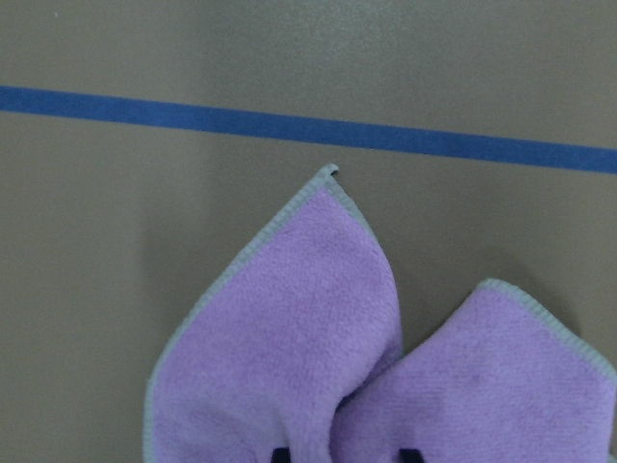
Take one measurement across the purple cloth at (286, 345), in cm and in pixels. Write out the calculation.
True size ≈ 6.9 cm
Endpoints: (207, 291), (353, 391)
Size in pixels = √((353 - 207)² + (391 - 291)²) = 177 px
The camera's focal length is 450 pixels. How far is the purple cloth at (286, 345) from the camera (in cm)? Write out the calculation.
Distance from the camera = focal length × true size / size in pixels = 450 × 6.9 / 177 = 17.5 cm
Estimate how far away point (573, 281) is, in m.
0.19
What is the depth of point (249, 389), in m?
0.16
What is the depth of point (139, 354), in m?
0.19
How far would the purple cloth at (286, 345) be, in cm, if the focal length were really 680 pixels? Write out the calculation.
Distance from the camera = focal length × true size / size in pixels = 680 × 6.9 / 177 = 26.5 cm
